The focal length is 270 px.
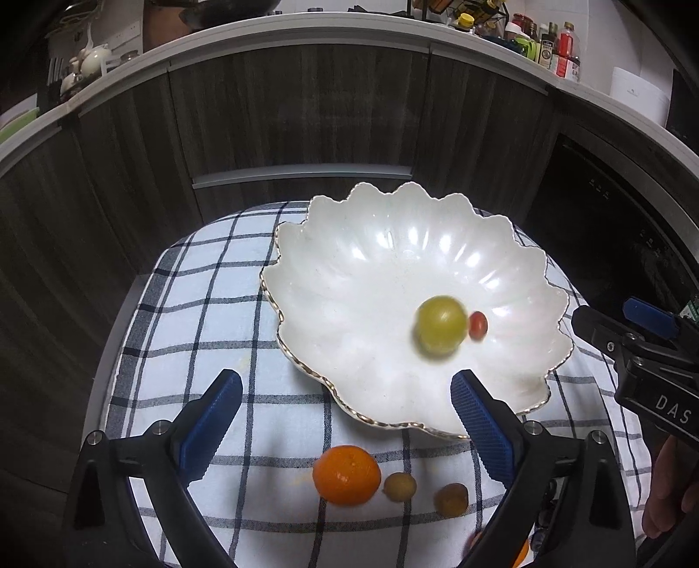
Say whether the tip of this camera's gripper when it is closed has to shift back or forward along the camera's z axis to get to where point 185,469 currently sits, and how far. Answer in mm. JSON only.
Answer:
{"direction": "back", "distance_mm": 76}

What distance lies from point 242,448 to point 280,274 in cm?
14.4

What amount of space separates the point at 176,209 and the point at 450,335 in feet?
2.526

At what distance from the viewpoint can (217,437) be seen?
0.078 meters

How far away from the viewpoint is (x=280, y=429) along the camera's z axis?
0.610 ft

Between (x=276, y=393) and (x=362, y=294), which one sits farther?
(x=362, y=294)

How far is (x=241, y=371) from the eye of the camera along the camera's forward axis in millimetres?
214

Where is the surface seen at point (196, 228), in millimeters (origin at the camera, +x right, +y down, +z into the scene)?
(-448, -208, 698)

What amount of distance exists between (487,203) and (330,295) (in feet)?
2.220

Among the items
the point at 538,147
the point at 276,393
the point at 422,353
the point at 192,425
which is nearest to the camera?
the point at 192,425

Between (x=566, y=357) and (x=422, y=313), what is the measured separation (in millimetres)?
131

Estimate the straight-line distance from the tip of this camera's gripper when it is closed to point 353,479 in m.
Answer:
0.072

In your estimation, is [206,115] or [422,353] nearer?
[422,353]

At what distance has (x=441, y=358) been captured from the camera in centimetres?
22.4

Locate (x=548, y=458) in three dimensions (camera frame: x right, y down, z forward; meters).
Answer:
(0.056, 0.045, 0.048)

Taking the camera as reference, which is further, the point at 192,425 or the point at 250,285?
the point at 250,285

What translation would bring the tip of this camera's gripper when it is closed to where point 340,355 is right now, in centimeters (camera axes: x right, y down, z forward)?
(-0.5, 1.2, 8.9)

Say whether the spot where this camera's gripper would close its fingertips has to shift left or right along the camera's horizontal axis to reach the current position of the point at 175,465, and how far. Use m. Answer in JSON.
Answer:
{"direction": "left", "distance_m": 0.047}

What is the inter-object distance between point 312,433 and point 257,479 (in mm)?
58

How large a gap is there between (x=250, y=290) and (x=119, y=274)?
815 mm

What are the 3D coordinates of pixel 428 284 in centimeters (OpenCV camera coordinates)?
(9.0, -1.5, 28.4)

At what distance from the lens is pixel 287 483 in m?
0.158

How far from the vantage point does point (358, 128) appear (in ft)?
1.732

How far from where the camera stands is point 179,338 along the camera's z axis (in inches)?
8.90

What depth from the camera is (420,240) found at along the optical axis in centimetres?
31.1

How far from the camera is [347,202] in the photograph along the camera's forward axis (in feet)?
0.953

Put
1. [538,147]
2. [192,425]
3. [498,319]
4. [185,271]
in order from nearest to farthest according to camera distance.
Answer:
[192,425], [498,319], [185,271], [538,147]
